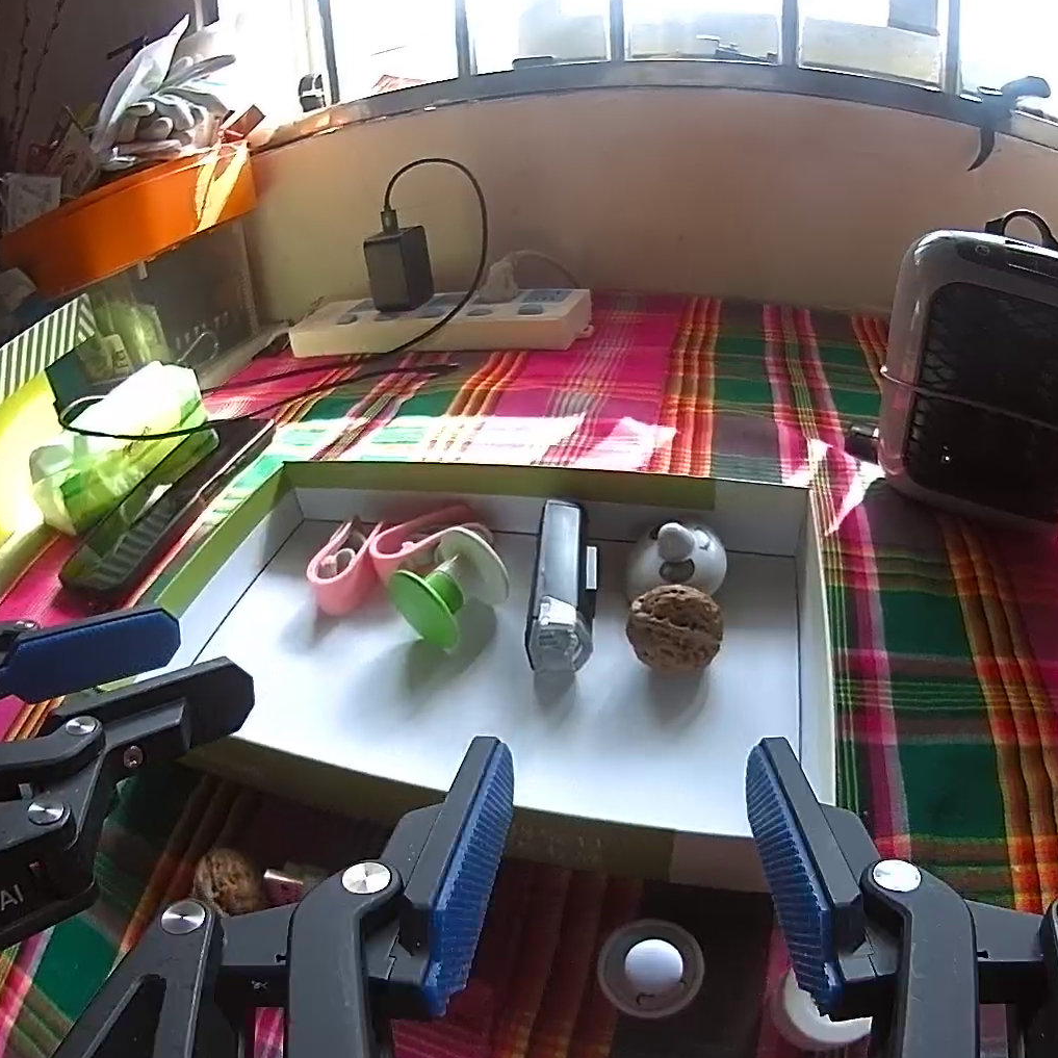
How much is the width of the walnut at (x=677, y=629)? 3.1 cm
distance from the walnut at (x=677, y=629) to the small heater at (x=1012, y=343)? 18.3 cm
